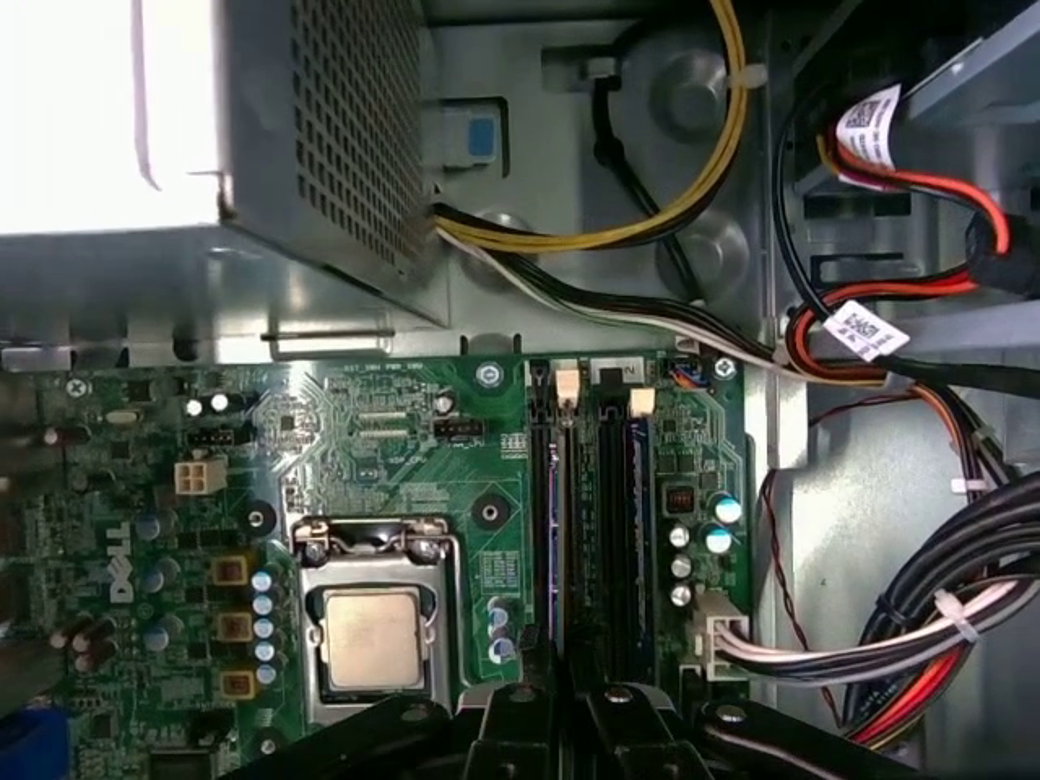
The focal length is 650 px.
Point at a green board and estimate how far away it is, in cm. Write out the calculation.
Position in the image: (337, 442)
Endpoints: (259, 366), (274, 732)
Size in the image = sqrt((274 - 259)^2 + (732 - 366)^2) = 366 px
Actual size ≈ 11.9 cm
Distance from the camera = focal length * actual size / size in the image = 650 * 11.9 / 366 = 21.1 cm
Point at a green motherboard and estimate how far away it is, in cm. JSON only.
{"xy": [239, 528], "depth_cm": 20.6}
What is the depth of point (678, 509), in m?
0.194
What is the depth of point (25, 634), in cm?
20.6
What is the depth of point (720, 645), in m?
0.177
